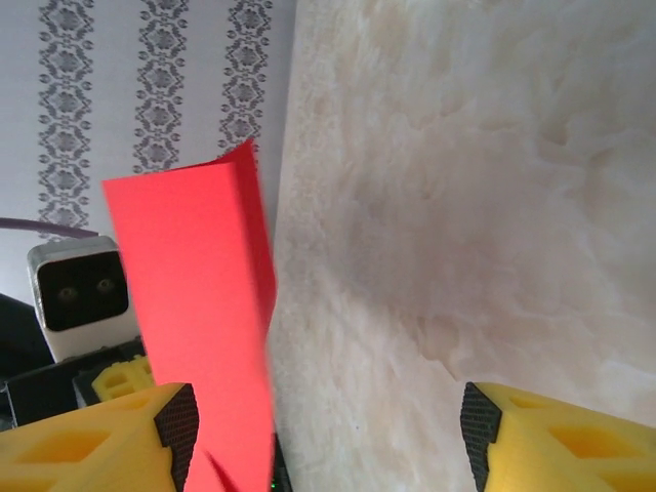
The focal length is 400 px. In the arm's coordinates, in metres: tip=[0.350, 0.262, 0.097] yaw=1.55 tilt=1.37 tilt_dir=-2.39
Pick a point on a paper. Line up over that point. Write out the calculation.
Paper: pixel (196, 306)
Where the gripper would land: (610, 396)
Error right in the image ≈ -0.035 m
Error up in the image ≈ 0.026 m
Image right, in the arm's axes = (cos(yaw), sin(yaw)) = (cos(1.55), sin(1.55)) = (0.021, 1.000)
Image up, in the arm's axes = (-sin(yaw), cos(yaw)) = (-1.000, 0.021)
Move = error right × image right + error up × image up = -0.035 × (0.021, 1.000) + 0.026 × (-1.000, 0.021) = (-0.027, -0.034) m
Goal = tip + move = (0.350, 0.262) + (-0.027, -0.034) = (0.323, 0.228) m
Length of the move = √((-0.027)² + (-0.034)²) = 0.043 m
Lined up to begin with (within 0.02 m)? 0.043 ≥ 0.02, so no
